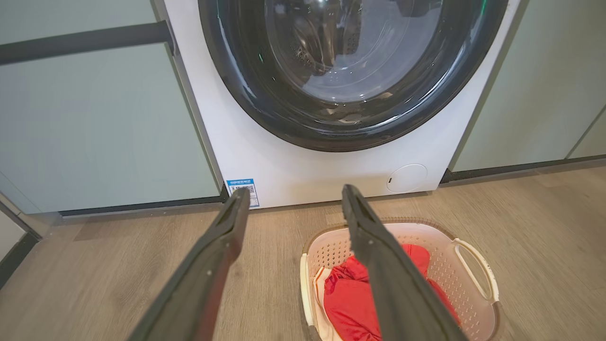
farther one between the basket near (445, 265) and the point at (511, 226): point at (511, 226)
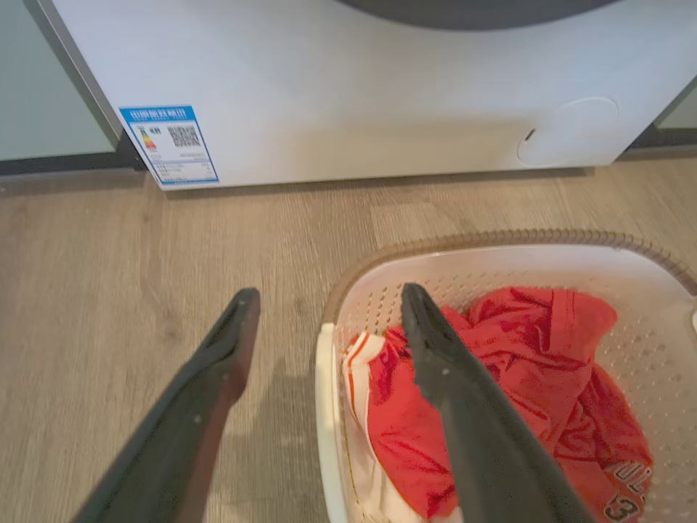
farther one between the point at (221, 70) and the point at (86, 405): point at (86, 405)
